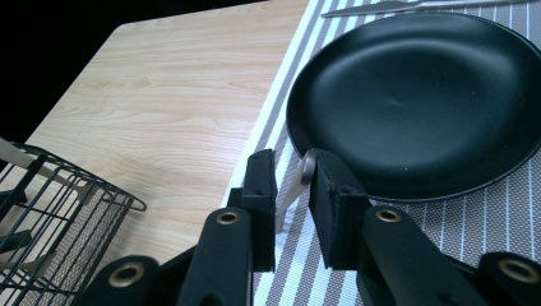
Say the depth of the spot at pixel (292,31). Answer in millimetres. A rough figure will do. Number only.
=> 394
the spot at pixel (346,107) vs the spot at pixel (496,120), which is further away
=> spot at pixel (346,107)
distance from camera to the spot at pixel (393,171) in millimetres? A rough figure will do. Number only.
=> 235
